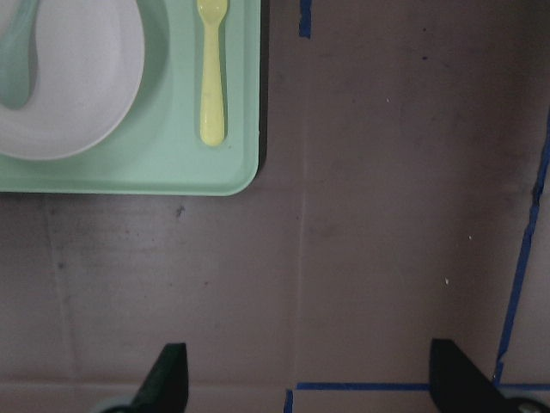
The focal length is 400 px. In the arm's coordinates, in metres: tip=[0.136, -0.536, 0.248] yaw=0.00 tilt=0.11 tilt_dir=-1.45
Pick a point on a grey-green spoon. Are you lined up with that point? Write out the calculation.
Grey-green spoon: at (15, 82)
Going straight down, the gripper lands at: (287, 214)
Error right in the picture ≈ -0.239 m
Error up in the picture ≈ 0.130 m
Picture right, in the arm's axes = (cos(yaw), sin(yaw)) = (cos(0.00), sin(0.00)) = (1.000, 0.000)
Picture up, in the arm's axes = (-sin(yaw), cos(yaw)) = (0.000, 1.000)
Move = error right × picture right + error up × picture up = -0.239 × (1.000, 0.000) + 0.130 × (0.000, 1.000) = (-0.239, 0.130) m
Goal = tip + move = (0.136, -0.536) + (-0.239, 0.130) = (-0.103, -0.406) m
Length of the move = √((-0.239)² + 0.130²) = 0.272 m
Lined up (within 0.02 m)? 0.272 ≥ 0.02, so no
